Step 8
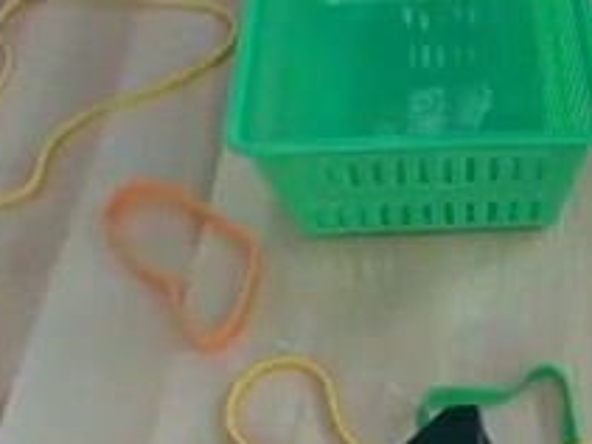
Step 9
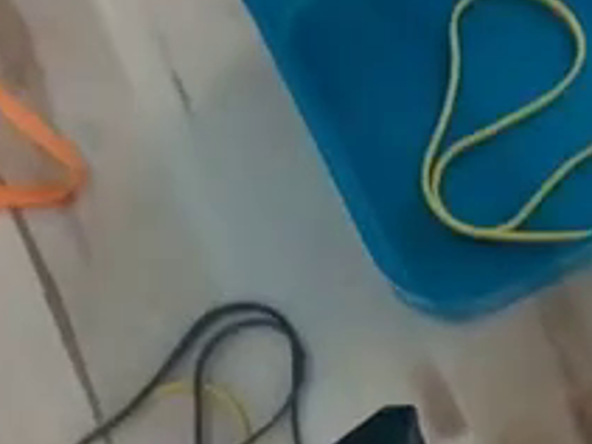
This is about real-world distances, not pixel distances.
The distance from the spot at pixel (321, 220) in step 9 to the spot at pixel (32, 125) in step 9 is 0.086m.
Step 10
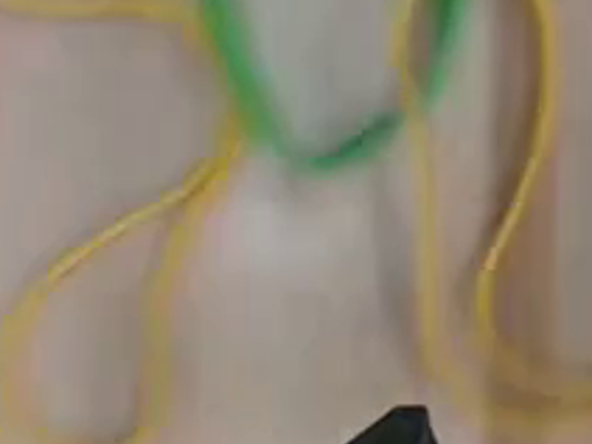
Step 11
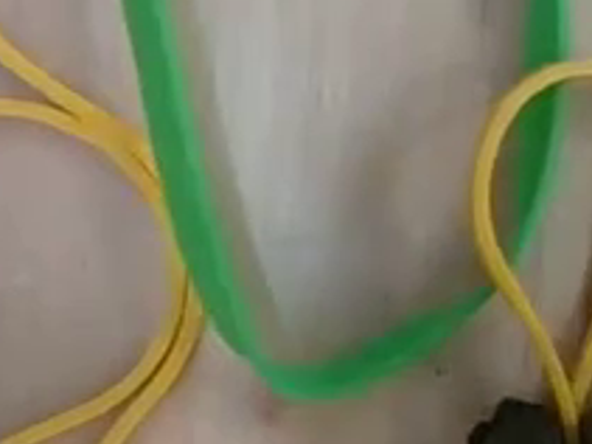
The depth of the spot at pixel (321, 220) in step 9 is 0.263m.
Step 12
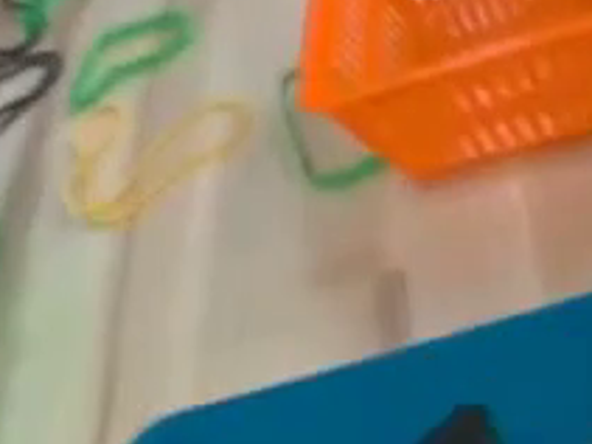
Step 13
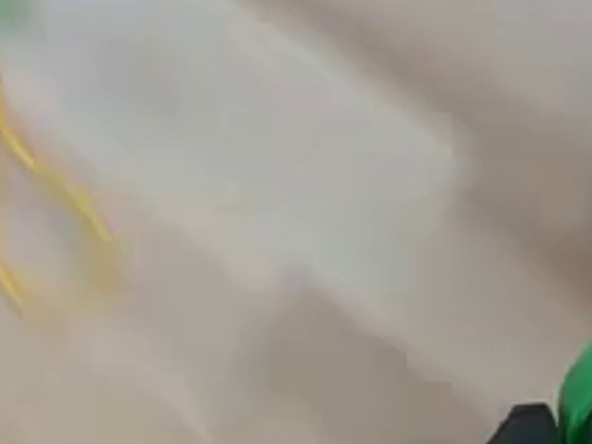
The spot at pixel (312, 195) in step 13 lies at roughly 0.201m from the camera.
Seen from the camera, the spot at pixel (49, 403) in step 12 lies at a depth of 0.357m.
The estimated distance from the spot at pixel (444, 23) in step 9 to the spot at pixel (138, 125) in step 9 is 0.093m.
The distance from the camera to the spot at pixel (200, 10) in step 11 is 0.107m.
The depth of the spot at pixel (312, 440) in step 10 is 0.166m.
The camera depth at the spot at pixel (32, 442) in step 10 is 0.175m.
